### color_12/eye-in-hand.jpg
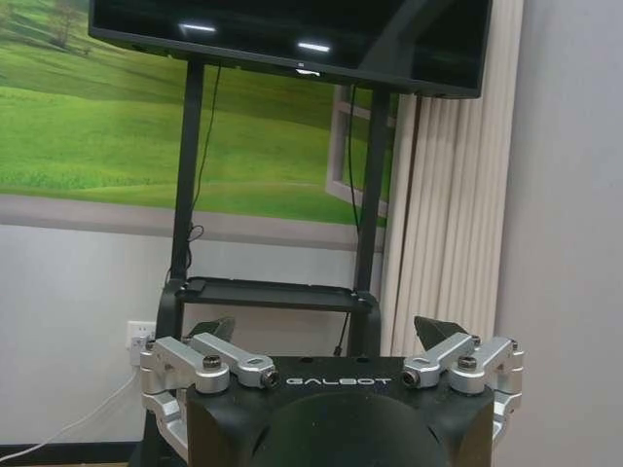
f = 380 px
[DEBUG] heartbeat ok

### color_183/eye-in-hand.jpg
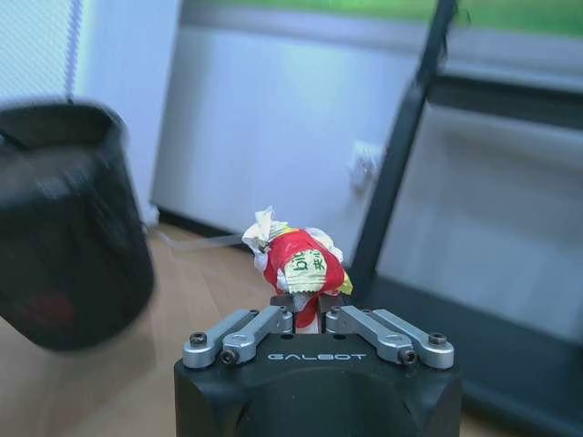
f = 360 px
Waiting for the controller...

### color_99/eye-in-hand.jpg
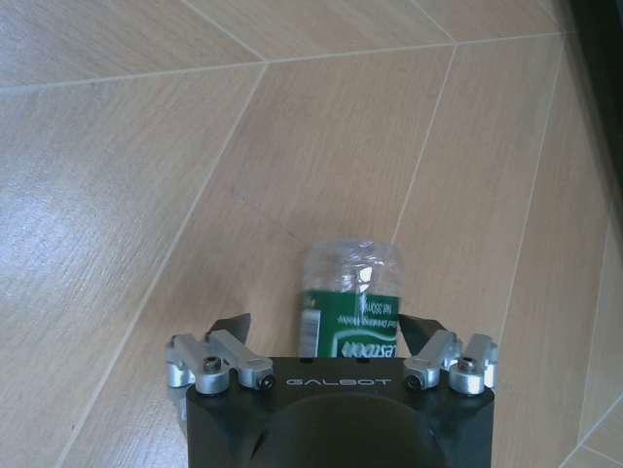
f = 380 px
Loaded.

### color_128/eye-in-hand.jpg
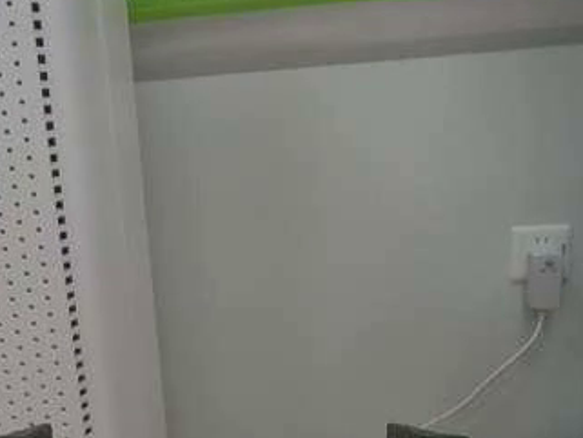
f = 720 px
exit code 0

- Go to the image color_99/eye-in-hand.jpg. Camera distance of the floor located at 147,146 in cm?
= 21.6
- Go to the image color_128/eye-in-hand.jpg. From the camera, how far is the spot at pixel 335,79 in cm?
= 108.0
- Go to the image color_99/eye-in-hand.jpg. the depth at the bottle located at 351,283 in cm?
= 21.7
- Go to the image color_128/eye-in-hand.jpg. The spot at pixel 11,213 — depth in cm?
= 61.1
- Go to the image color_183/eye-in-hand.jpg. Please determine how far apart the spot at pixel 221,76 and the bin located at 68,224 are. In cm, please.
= 96.6
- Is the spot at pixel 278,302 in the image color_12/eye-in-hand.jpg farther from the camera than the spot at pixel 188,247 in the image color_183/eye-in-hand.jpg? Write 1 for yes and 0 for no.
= 0
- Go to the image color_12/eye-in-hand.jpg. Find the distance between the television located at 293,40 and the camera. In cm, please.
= 91.3
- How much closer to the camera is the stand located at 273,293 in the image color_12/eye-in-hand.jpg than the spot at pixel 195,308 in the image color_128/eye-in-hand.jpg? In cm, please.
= 15.3
